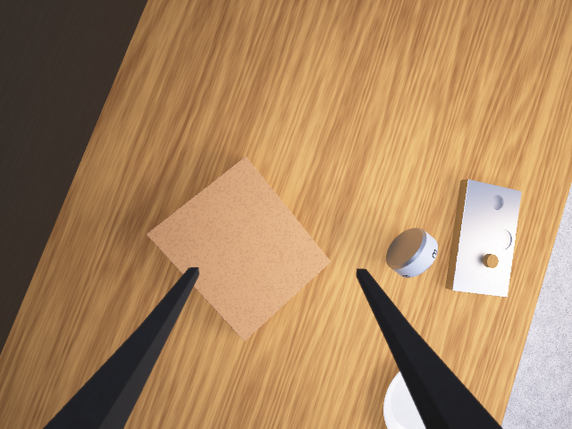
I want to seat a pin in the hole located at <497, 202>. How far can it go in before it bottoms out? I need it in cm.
0.4 cm.

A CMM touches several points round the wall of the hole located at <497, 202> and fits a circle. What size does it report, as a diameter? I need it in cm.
3.0 cm.

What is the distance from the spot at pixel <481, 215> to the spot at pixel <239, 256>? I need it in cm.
46.7 cm.

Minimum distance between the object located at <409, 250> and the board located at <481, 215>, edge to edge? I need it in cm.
8.8 cm.

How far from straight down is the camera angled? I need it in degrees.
13 degrees.

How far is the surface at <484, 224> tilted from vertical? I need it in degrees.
90 degrees.

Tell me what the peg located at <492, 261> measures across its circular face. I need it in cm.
2.7 cm.

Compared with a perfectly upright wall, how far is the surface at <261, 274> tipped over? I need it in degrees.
90 degrees.

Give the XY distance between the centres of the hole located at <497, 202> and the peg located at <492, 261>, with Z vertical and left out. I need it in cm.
11.5 cm.

